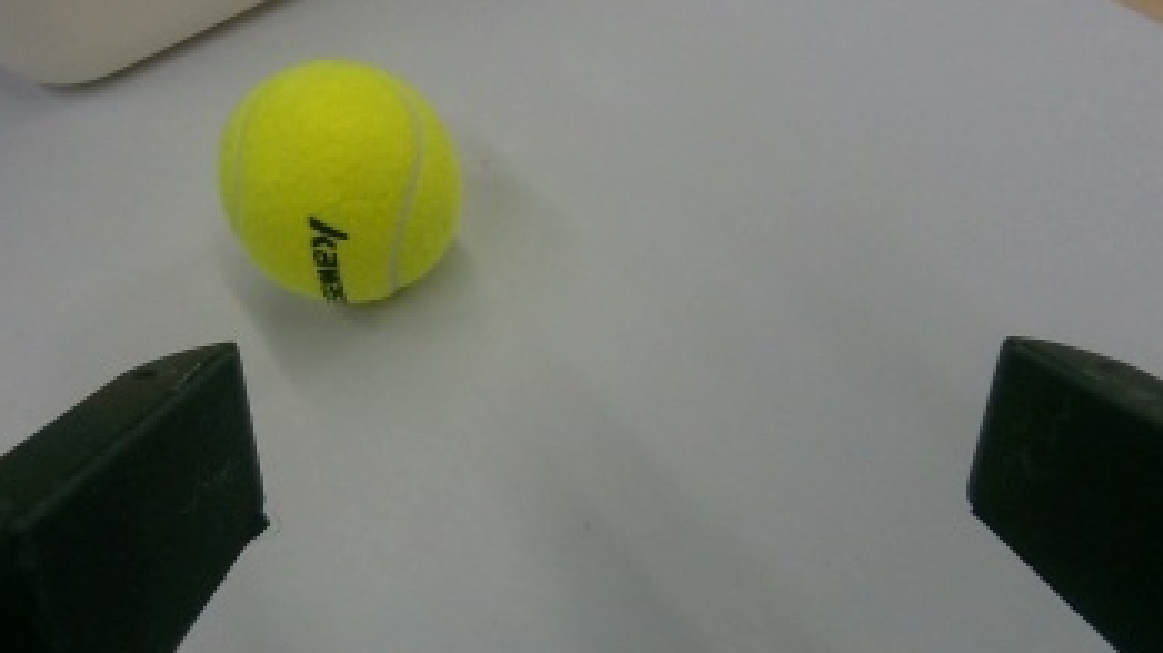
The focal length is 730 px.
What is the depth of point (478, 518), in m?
0.19
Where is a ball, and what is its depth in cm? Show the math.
Position in the image: (341, 181)
Edges: (221, 181), (461, 181)
Span in pixels = 461 − 221 = 240 px
Real span ≈ 6.2 cm
Depth = focal length × real span ÷ span in pixels = 730 × 6.2 ÷ 240 = 18.9 cm
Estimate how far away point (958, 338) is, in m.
0.21
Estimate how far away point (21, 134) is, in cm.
27.6
